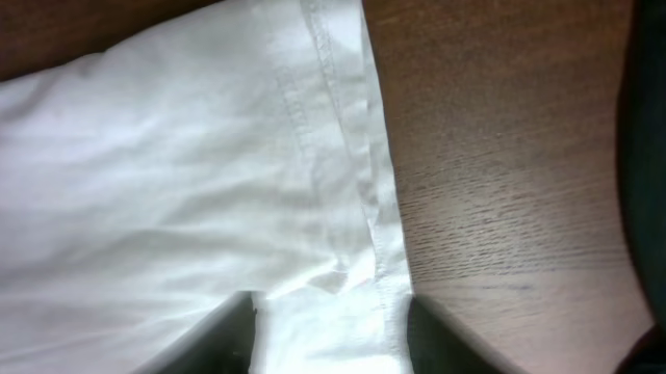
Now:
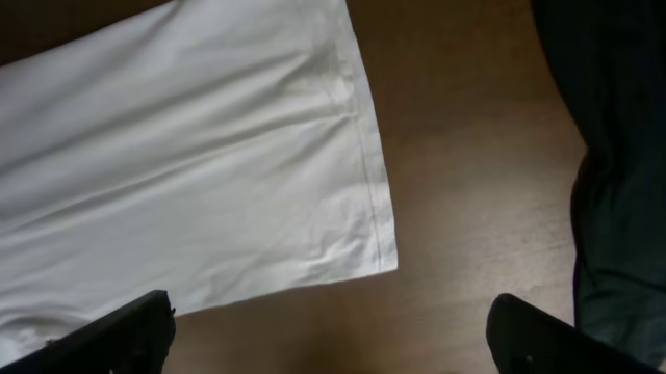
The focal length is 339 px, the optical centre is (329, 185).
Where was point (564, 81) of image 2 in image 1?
[644, 246]
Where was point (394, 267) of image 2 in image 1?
out of view
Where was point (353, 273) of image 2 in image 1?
out of view
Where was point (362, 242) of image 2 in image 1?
out of view
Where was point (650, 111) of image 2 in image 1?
out of view
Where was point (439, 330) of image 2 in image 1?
out of view
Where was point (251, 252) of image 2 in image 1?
out of view
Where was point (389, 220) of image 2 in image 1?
out of view
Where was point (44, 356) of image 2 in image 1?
on the gripper
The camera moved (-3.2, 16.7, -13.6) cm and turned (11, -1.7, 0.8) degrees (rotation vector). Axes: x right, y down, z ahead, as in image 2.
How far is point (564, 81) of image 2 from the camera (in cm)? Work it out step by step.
Same point in image 1: (644, 246)
Lens distortion: small
With the camera's turn undone = (644, 246) rotated by (-11, 1.7, -0.8) degrees = (683, 314)
Parallax in y = 314 - 81 = 233 px
Pixels from centre = 314 - 185 = 129 px
Depth = (focal length · move down - pixels from centre · move ahead) / parallax = (339 · 16.7 - 129 · (-13.6)) / 233 = (5661.3 - (-1754.4)) / 233 = 7415.7 / 233 = 31.8 cm
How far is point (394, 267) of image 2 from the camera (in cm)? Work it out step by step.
Same point in image 1: out of view, so can't triangulate
Depth by eye ≈ 36.3 cm
